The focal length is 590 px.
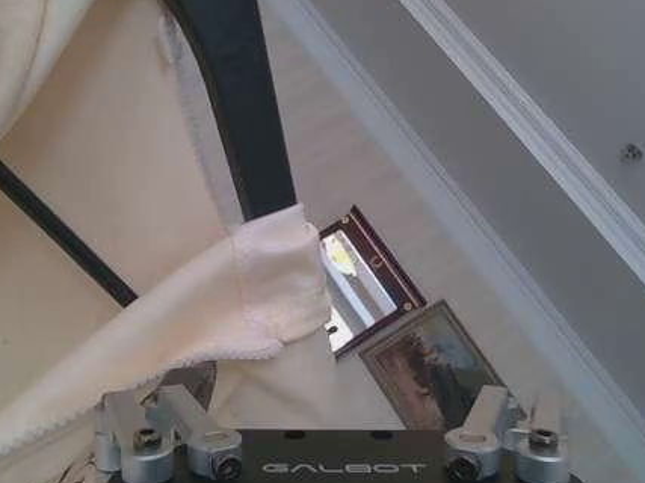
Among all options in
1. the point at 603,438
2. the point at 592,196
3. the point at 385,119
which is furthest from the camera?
the point at 385,119

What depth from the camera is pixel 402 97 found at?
12.363 ft

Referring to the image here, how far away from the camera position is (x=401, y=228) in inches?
148.87

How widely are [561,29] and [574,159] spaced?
24.80 inches

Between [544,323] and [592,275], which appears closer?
[592,275]

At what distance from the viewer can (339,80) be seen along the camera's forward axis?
13.469 ft

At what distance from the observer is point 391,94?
388.0 cm

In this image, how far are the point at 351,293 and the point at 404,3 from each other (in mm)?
1657

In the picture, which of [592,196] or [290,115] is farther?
[290,115]

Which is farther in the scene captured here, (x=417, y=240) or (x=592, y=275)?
(x=417, y=240)

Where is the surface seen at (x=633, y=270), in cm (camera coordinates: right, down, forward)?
(136.9, 13.0, 265.6)

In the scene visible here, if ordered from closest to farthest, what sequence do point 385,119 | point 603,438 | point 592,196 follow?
1. point 592,196
2. point 603,438
3. point 385,119

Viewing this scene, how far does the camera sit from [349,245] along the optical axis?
12.119 ft

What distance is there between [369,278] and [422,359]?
0.574 m

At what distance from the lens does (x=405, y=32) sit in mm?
3248

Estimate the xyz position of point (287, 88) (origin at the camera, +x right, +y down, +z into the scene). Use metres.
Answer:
(-0.238, -1.043, 4.018)

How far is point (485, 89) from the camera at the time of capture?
291.0 cm

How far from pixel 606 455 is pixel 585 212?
1.530 metres

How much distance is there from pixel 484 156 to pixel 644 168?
0.957 meters

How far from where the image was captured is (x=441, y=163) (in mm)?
3831

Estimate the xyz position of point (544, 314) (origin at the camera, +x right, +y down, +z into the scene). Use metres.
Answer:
(1.331, 0.440, 3.608)

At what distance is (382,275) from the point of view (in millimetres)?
3638

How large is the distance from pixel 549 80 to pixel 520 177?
56.8cm
